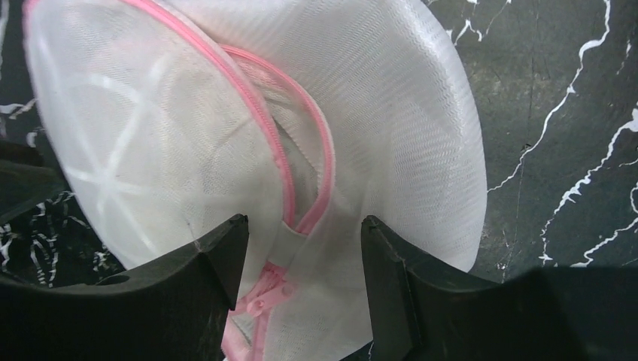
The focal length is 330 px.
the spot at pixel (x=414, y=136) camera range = 12.0cm
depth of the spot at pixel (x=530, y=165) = 14.4cm
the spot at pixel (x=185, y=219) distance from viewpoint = 14.2cm
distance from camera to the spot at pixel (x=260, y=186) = 13.8cm
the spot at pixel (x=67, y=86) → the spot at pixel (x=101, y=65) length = 2.0cm
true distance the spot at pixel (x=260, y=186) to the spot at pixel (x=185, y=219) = 3.7cm
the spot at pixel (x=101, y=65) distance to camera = 12.8cm
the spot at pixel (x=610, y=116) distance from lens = 13.2cm
